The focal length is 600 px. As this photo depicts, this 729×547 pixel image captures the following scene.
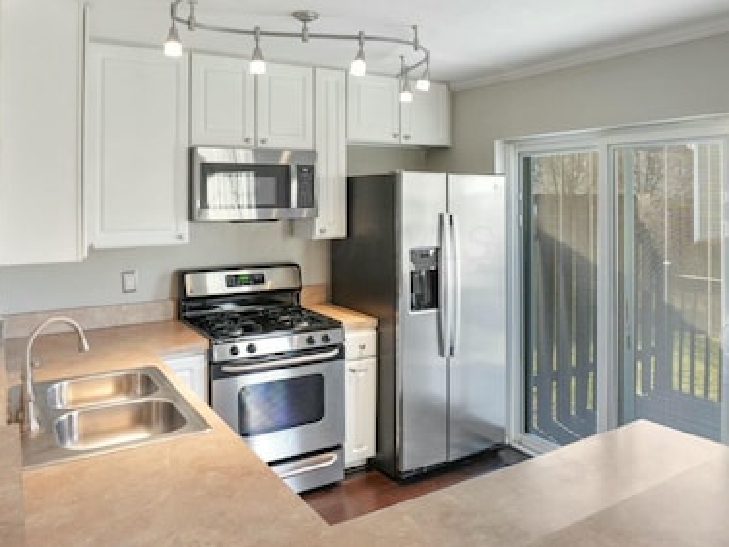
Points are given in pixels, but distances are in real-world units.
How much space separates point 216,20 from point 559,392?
2.89 meters

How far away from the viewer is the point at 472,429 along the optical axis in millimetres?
3670

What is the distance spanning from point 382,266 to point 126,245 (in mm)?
1366

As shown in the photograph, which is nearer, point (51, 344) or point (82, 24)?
point (82, 24)

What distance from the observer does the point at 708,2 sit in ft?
7.66

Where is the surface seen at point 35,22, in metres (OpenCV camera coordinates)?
(-1.21, -0.93, 2.16)

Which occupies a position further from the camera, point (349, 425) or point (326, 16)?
point (349, 425)

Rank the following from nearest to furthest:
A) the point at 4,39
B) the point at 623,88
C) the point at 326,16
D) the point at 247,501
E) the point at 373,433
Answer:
the point at 247,501, the point at 4,39, the point at 326,16, the point at 623,88, the point at 373,433

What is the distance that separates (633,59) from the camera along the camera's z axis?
9.67ft

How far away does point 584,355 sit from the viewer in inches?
140

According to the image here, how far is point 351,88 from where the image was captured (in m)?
3.61

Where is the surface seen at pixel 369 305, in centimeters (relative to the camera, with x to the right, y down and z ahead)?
(3, 18, 354)

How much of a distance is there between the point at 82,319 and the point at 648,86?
315cm

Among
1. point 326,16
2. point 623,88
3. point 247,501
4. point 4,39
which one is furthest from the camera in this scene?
point 623,88

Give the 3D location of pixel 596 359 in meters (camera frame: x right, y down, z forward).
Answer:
(1.35, 0.50, 3.48)

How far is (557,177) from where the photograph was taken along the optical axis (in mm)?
3637

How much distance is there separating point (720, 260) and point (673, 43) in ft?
3.46

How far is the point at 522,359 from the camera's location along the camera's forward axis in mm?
3966

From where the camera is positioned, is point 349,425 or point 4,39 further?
point 349,425

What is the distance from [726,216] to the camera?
2.79 m

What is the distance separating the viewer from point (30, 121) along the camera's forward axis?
2.17 metres

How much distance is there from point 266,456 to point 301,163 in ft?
5.29

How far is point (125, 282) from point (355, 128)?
1.62 meters
